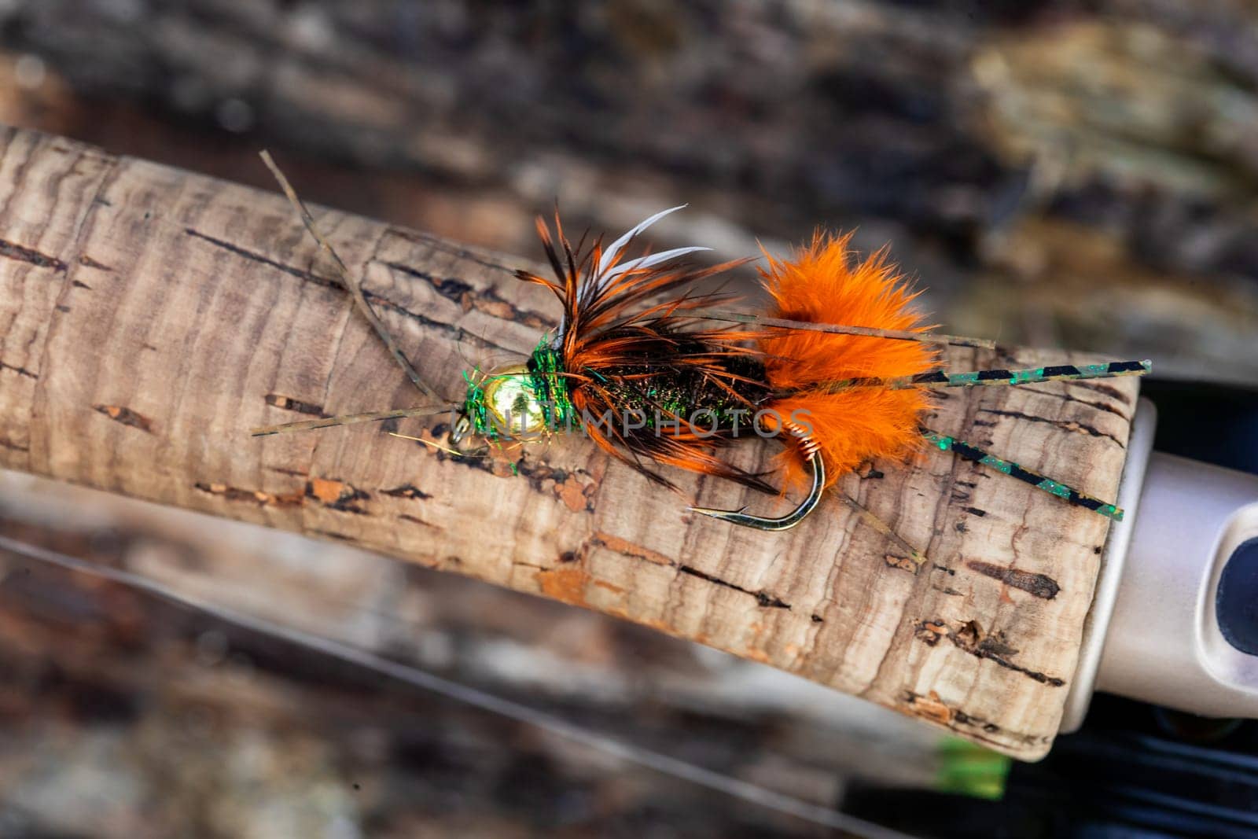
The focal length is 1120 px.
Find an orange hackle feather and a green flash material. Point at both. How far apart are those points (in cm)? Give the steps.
Orange hackle feather: pixel (843, 355), depth ≈ 7.2 cm
Green flash material: pixel (1023, 474), depth ≈ 7.2 cm
Difference across the image ≈ 1.4 cm
Depth difference = 7.2 − 7.2 = 0.0 cm
Straight-line distance = √(difference across the image² + depth difference²) = √(1.4² + 0.0²) = 1.4 cm
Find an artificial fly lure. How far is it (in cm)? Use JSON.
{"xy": [725, 373], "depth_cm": 7.2}
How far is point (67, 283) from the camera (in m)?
0.074
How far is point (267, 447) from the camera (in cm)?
7.5
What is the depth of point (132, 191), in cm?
7.7
